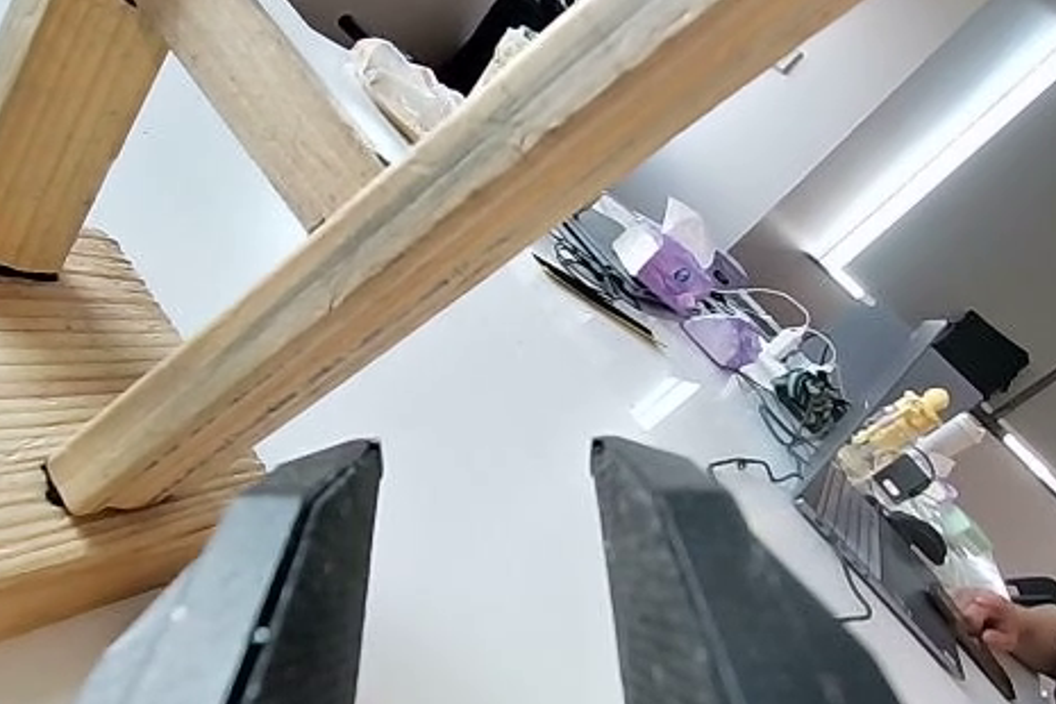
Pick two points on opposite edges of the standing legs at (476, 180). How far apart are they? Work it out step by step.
Real size ≈ 2.6 cm
Edges: (436, 131), (528, 244)
Size in pixels = √((528 - 436)² + (244 - 131)²) = 146 px
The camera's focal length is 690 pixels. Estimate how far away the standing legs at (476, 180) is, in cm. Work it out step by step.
Distance from the camera = focal length × real size / size in pixels = 690 × 2.6 / 146 = 12.3 cm
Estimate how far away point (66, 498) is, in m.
0.169
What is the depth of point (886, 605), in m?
0.706
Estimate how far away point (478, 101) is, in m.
0.124
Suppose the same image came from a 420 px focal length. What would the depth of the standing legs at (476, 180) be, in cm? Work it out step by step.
Distance from the camera = focal length × real size / size in pixels = 420 × 2.6 / 146 = 7.5 cm
